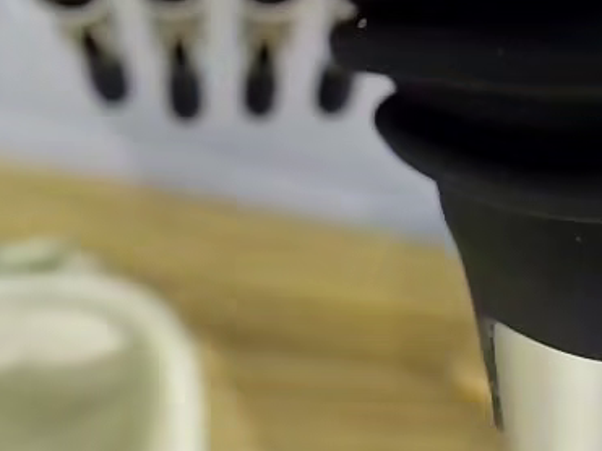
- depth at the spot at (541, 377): 9.4 centimeters
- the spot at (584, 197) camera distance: 6.4 centimeters
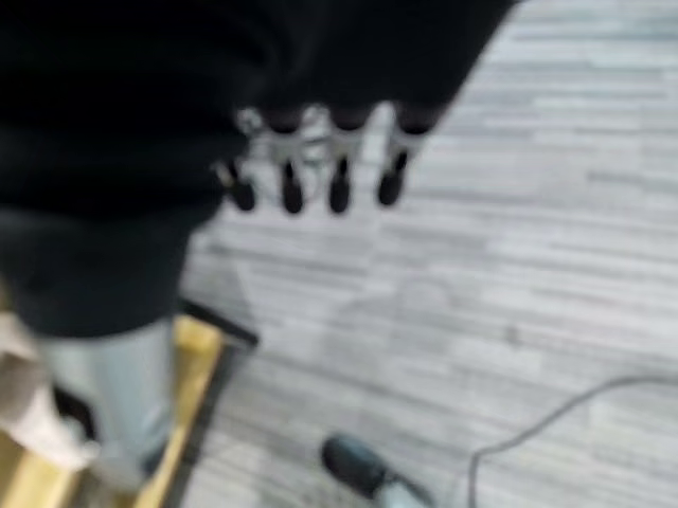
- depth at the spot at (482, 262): 67.3 centimeters
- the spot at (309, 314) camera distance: 72.5 centimeters
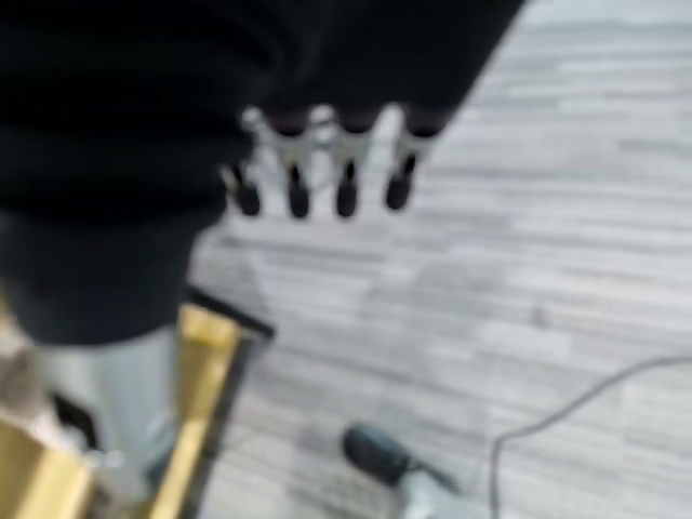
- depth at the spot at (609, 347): 54.7 centimeters
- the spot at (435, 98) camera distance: 8.9 centimeters
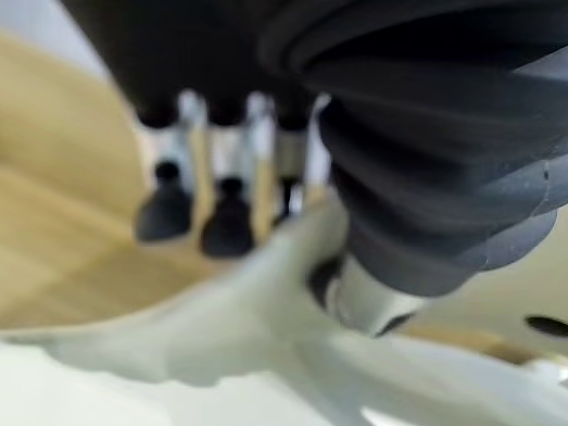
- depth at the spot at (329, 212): 12.1 centimeters
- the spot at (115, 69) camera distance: 9.2 centimeters
